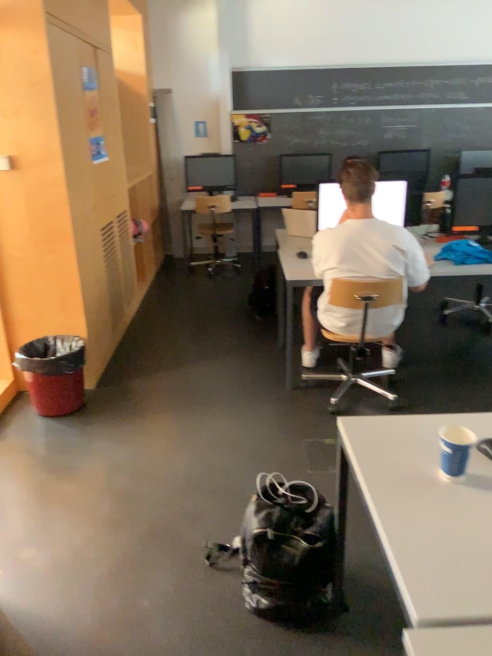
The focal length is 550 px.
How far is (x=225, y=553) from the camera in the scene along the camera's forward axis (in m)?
2.02

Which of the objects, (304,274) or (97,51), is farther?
(97,51)

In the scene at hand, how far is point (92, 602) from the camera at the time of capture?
188cm

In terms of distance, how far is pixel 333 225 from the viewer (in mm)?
2943

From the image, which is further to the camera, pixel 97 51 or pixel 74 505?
pixel 97 51

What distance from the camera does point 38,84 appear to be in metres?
2.89

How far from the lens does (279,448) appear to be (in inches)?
108

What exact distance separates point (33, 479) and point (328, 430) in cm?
149

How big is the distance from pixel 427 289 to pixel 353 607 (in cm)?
294

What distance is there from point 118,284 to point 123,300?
8.5 inches

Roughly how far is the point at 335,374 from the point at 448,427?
1.97 meters

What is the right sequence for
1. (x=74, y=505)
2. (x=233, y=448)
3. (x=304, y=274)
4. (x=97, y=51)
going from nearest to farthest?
(x=74, y=505) → (x=233, y=448) → (x=304, y=274) → (x=97, y=51)

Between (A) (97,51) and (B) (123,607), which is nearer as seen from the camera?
(B) (123,607)

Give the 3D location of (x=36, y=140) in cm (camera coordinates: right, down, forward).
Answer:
(-114, -98, 298)

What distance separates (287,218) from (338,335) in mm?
1361

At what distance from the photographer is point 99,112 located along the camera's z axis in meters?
3.74

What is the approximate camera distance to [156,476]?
8.36 ft

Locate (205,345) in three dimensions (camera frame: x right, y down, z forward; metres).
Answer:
(-0.29, 0.18, 4.02)

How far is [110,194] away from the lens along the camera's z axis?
13.3ft

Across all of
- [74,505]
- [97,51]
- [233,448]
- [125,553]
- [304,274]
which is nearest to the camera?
[125,553]

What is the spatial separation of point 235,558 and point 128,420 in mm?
1244

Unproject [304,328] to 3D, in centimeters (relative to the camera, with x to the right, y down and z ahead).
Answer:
(40, 5, 361)

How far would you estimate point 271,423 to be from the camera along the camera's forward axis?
9.77 feet
